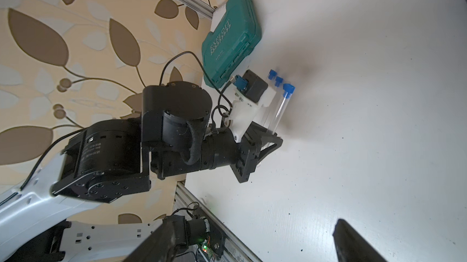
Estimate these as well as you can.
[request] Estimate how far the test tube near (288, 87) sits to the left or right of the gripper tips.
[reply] My estimate is 3in right.
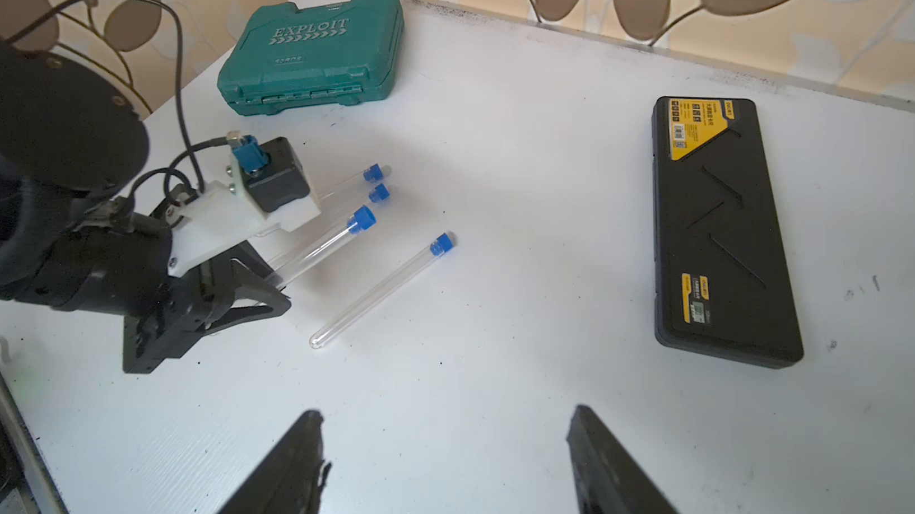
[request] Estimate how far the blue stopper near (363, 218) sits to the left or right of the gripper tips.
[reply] My estimate is 3in left.
